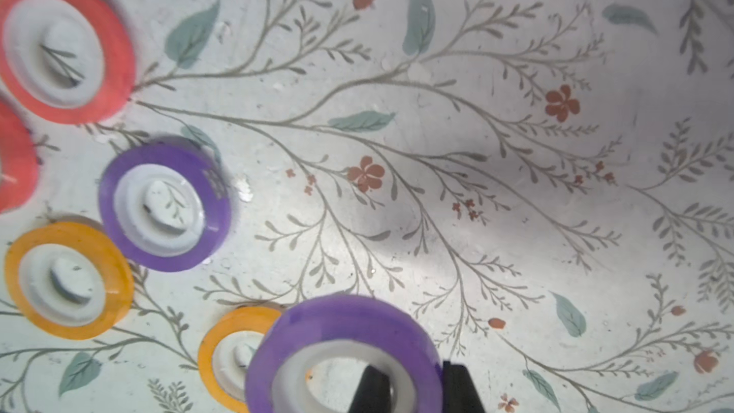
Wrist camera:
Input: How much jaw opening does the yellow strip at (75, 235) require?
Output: roughly 2.2in
